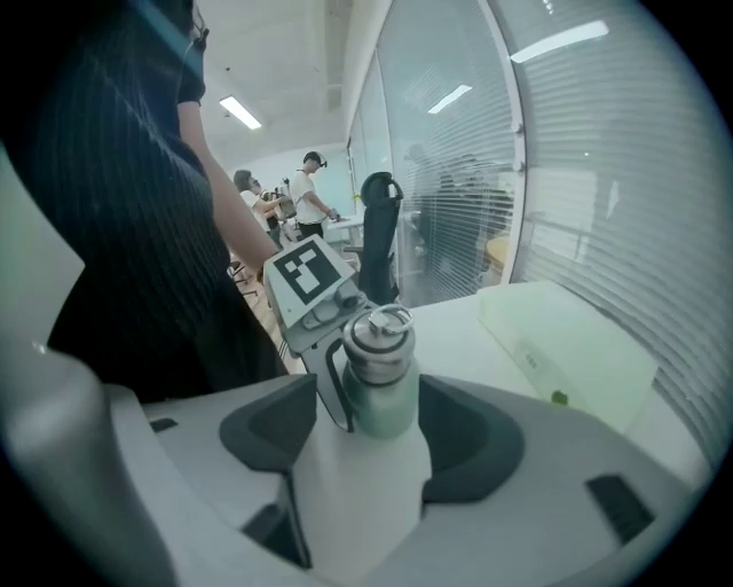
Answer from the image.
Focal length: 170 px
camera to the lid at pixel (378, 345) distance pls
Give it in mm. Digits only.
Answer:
112
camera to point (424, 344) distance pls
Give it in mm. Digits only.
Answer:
286
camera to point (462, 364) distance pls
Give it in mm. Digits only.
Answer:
239
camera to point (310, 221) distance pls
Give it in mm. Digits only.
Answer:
1856
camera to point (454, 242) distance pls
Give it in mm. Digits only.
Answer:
728
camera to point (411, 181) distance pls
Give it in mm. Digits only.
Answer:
957
